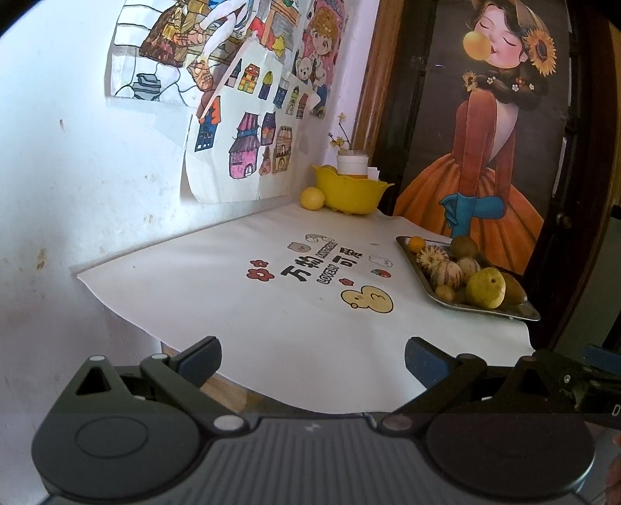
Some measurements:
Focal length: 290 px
- What depth would a depth sensor at the camera report for the spot at pixel column 535, row 176? (Unit: meters) Reply in plain English.
- 0.804 m or so.
- Estimate the real-world distance between the spot at pixel column 535, row 176 and the spot at pixel column 158, row 134. (Unit: meters) Reply in plain English.
- About 1.160 m.
- How far from the camera would you say the spot at pixel column 473, row 342 is? (Unit: meters) Reply in plain English.
- Close to 0.278 m.
- I'm trying to tell which is farther from the camera, the spot at pixel column 437, row 490 or the spot at pixel column 158, row 134. Reply in plain English.
- I think the spot at pixel column 158, row 134.
- Checking: how far is the spot at pixel column 493, row 157 from my camera right now? (Unit: meters) Reply in plain English.
- Estimated at 0.844 m.
